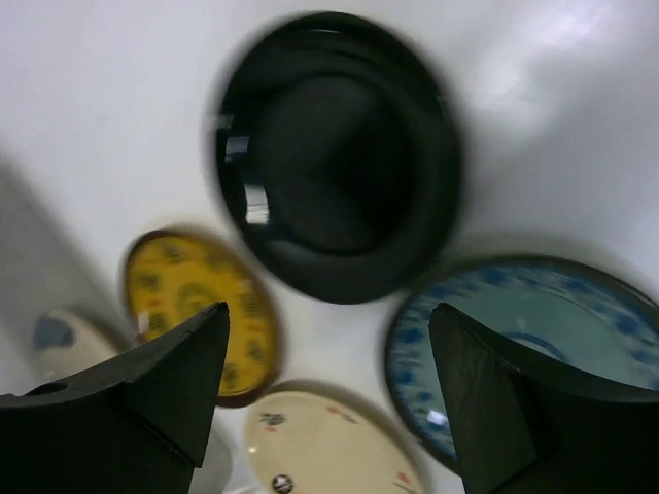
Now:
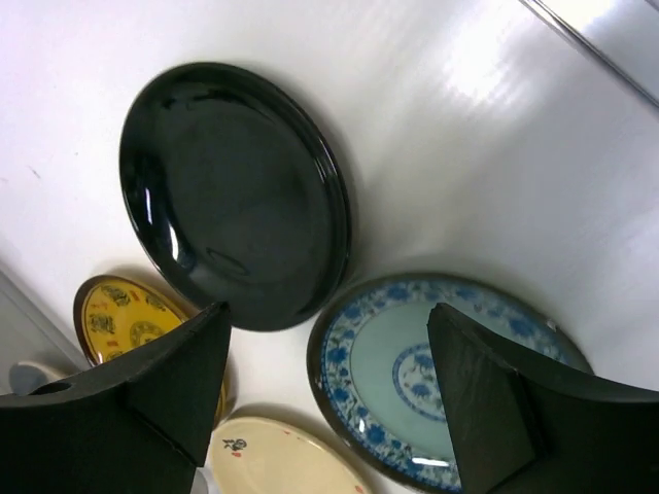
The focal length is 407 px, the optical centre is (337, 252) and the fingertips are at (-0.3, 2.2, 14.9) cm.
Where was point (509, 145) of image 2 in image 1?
out of view
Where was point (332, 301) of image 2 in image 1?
[419, 278]
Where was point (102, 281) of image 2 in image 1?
[157, 237]
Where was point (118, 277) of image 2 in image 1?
[176, 234]
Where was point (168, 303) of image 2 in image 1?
[226, 265]
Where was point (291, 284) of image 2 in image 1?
[372, 258]
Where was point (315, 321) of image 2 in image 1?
[395, 298]
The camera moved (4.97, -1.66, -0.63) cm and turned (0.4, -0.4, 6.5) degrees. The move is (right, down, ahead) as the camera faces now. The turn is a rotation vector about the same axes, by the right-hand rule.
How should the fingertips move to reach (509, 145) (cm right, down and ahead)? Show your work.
Same point in image 1: out of view, so can't triangulate
Estimated depth ≈ 16.6 cm
Right of the camera = (x - centre x) · depth / focal length = (509 - 337) · 16.6 / 407 = 7.0 cm
Down from the camera = (y - centre y) · depth / focal length = (145 - 252) · 16.6 / 407 = -4.4 cm
From the fingertips = (right, down, depth) - fingertips = (7.0, -4.4, 16.6) - (-0.3, 2.2, 14.9) = (7.3, -6.6, 1.7) cm
Would closing now pinch that exact spot? no
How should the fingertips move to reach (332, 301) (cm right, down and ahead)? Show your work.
Same point in image 1: (419, 278)
Lens distortion: small
Corrected for the turn = (419, 278) rotated by (-0.4, 0.4, -6.5) degrees = (425, 271)
Disparity in x = 425 - 332 = 93 px
Pixels from centre = 425 - 337 = 88 px
Depth = (focal length · move right - pixels from centre · move ahead) / disparity = (407 · 4.97 - 88 · (-0.63)) / 93 = (2022.79 - (-55.44)) / 93 = 2078.23 / 93 = 22.3 cm
Right of the camera = (x - centre x) · depth / focal length = (332 - 337) · 22.3 / 407 = -0.3 cm
Down from the camera = (y - centre y) · depth / focal length = (301 - 252) · 22.3 / 407 = 2.7 cm
From the fingertips = (right, down, depth) - fingertips = (-0.3, 2.7, 22.3) - (-0.3, 2.2, 14.9) = (0.0, 0.5, 7.4) cm
Would closing now pinch that exact spot? no
